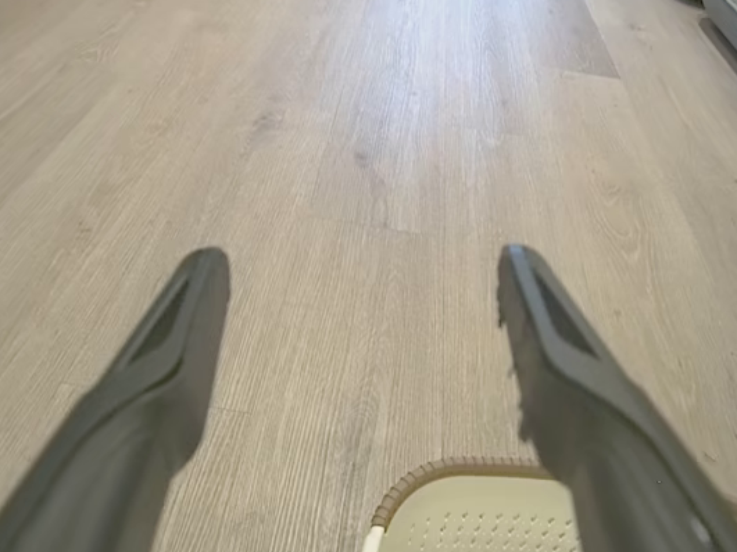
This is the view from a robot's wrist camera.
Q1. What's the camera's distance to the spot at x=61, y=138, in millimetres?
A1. Somewhere near 968 mm.

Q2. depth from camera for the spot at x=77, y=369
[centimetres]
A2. Estimated at 68.6 cm.

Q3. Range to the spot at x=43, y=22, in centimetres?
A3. Roughly 122.8 cm.

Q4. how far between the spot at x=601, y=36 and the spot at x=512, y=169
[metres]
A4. 0.684 m

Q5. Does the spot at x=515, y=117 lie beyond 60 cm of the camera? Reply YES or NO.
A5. YES

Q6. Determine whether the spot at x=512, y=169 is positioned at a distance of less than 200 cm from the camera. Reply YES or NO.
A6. YES

